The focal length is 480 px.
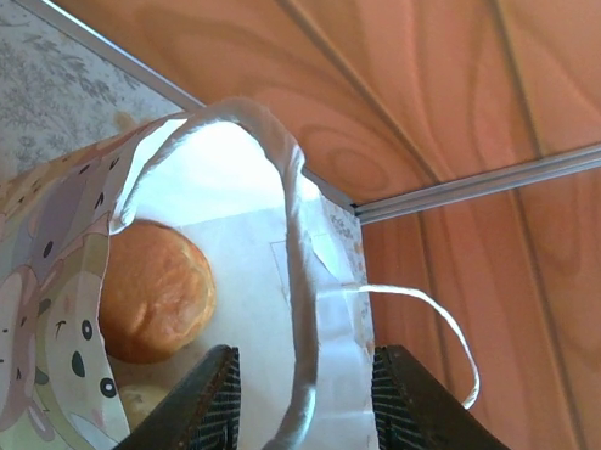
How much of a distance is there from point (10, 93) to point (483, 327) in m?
0.862

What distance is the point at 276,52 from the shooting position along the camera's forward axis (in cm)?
60.3

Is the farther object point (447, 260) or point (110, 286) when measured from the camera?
point (447, 260)

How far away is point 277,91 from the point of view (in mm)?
683

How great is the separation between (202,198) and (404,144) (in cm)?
64.4

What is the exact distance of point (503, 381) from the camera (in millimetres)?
889

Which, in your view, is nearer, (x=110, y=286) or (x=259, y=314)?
(x=110, y=286)

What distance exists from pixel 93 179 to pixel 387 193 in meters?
0.945

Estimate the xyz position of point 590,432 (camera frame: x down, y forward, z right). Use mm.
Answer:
(347, 805, 486)

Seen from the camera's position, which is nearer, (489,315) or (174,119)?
(174,119)

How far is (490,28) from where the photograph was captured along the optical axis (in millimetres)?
586

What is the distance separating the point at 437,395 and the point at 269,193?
213 mm

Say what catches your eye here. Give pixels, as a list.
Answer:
- white cord handle (299,314)

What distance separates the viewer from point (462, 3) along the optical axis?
21.30 inches

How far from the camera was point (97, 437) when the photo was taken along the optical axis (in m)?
0.134

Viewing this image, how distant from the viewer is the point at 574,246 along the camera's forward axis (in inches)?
34.83

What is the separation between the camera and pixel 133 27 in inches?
20.97

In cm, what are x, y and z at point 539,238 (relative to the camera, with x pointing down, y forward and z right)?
(2.7, 91.8, 46.3)
